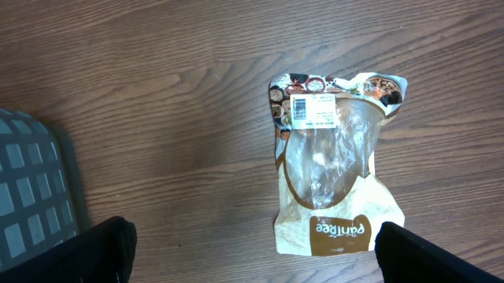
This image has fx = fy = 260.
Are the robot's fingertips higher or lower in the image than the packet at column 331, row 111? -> lower
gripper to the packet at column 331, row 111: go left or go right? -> right
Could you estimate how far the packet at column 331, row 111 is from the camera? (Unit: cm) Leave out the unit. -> 27.8
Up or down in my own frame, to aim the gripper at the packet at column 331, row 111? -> down
